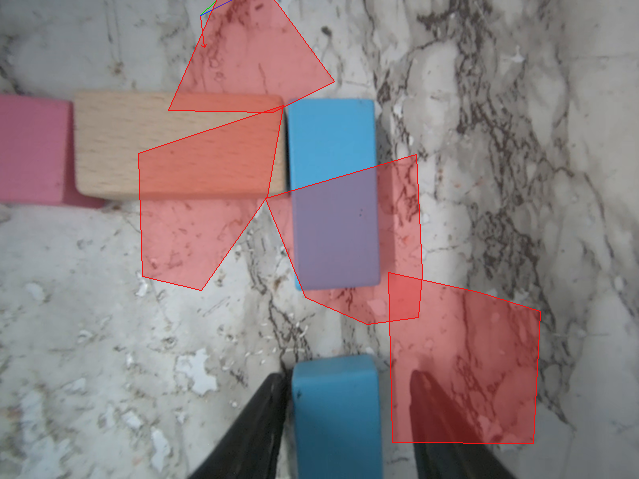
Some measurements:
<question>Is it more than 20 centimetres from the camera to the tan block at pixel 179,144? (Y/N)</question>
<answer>N</answer>
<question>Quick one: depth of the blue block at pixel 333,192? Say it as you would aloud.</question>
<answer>Nine centimetres</answer>
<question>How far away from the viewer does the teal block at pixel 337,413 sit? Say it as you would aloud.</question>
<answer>Nine centimetres</answer>
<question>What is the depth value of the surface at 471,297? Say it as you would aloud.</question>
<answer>Ten centimetres</answer>
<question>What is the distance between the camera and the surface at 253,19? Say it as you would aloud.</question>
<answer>Ten centimetres</answer>
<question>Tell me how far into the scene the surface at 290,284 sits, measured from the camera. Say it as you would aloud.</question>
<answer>Ten centimetres</answer>
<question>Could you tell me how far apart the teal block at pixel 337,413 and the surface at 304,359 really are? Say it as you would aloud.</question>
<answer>Two centimetres</answer>
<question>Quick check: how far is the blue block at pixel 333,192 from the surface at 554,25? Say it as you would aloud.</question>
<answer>Twelve centimetres</answer>
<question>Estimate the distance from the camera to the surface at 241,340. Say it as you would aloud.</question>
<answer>Ten centimetres</answer>
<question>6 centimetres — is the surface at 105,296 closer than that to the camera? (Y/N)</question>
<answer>N</answer>
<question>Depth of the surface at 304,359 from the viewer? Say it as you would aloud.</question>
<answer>Ten centimetres</answer>
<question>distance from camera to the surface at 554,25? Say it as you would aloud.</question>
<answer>Ten centimetres</answer>
